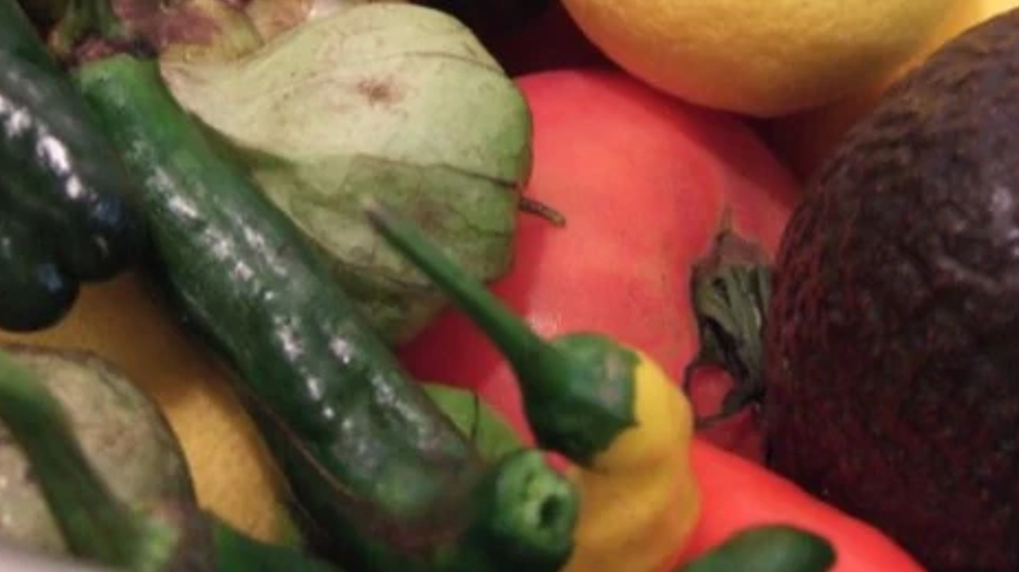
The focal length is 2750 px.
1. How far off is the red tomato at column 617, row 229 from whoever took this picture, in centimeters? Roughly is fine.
38 cm.
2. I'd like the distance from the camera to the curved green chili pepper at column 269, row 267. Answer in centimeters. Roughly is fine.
33 cm.
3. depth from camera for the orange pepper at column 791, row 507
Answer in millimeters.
339 mm.
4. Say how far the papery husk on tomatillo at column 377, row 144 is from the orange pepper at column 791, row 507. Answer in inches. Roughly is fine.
3 in.
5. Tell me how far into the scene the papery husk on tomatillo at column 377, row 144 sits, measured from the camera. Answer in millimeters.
350 mm.
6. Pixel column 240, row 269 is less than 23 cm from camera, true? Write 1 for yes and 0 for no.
0
